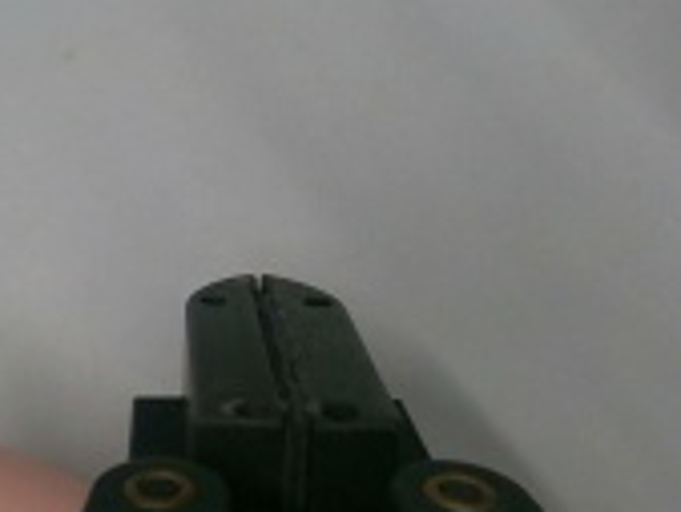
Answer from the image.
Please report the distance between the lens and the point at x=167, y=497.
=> 6.5 centimetres
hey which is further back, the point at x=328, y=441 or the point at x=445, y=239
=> The point at x=445, y=239
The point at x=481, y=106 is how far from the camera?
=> 14.3 centimetres
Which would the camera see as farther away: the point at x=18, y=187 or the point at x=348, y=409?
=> The point at x=18, y=187
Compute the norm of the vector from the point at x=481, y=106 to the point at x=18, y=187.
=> 7.4 centimetres
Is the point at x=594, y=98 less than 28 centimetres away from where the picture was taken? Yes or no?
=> Yes
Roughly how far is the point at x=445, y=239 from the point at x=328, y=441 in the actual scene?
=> 6.7 centimetres
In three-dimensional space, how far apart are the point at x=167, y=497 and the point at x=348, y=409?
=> 1.8 centimetres
